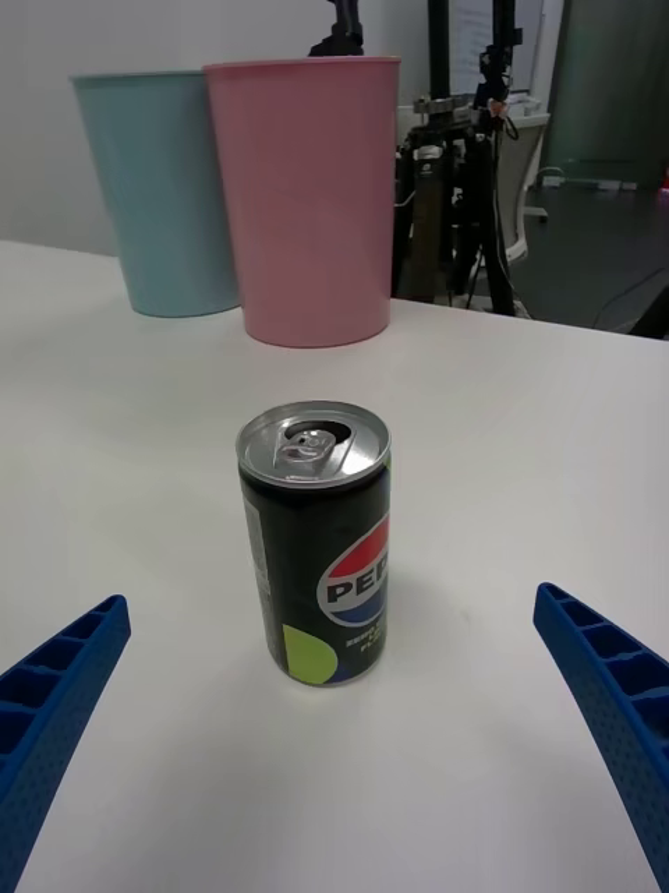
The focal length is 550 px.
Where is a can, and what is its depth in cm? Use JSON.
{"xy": [317, 543], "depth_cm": 17.3}
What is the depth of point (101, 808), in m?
0.18
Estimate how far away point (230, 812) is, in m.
0.18
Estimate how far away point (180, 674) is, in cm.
22.4
